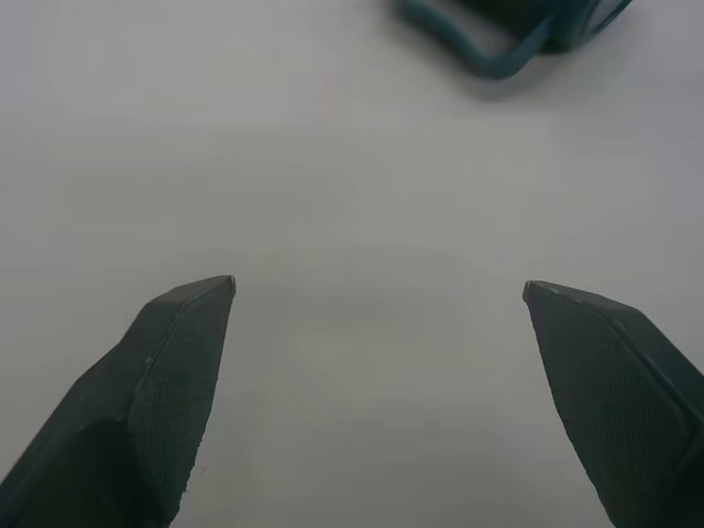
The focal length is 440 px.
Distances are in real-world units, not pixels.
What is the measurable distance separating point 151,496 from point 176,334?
0.023 metres

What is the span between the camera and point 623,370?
0.067 metres

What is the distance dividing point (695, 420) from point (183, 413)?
0.074m

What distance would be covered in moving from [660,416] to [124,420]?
0.073m

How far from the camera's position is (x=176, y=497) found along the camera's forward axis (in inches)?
2.69

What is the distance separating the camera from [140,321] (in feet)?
0.229

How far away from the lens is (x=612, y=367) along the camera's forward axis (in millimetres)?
70

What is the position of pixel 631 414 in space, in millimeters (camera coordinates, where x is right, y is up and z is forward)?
(43, -23, 65)

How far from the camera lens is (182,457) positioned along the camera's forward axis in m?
0.070

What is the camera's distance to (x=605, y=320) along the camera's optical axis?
7.0 cm

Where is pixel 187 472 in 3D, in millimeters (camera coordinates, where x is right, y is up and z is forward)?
(-28, -35, 72)

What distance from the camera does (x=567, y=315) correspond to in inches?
3.13

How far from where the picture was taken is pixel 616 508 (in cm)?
6.6

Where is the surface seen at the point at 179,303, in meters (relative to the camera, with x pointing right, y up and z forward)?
(-0.029, -0.006, 0.074)

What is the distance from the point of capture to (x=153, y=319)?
0.070 m
